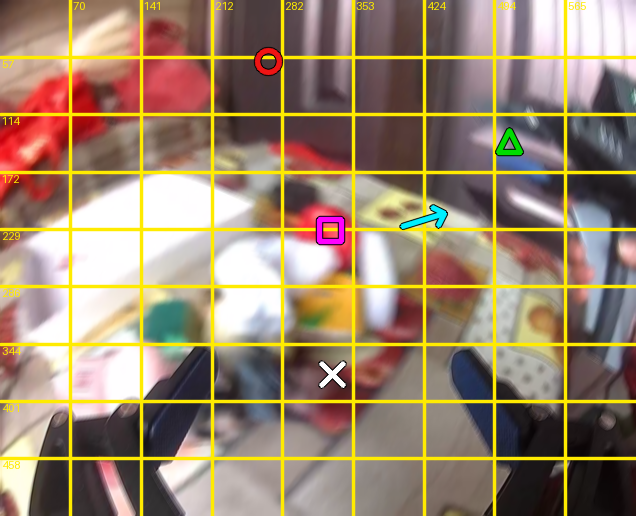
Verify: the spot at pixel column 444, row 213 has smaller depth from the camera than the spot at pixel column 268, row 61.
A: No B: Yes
B
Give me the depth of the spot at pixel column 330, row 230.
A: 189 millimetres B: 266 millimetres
B
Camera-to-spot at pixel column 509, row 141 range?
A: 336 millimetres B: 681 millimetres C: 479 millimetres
C
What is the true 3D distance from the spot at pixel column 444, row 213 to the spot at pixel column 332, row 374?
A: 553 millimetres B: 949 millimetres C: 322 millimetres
C
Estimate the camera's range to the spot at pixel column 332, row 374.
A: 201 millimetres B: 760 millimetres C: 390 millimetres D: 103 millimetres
A
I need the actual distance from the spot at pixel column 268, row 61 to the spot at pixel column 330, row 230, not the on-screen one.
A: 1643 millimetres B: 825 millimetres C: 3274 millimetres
B
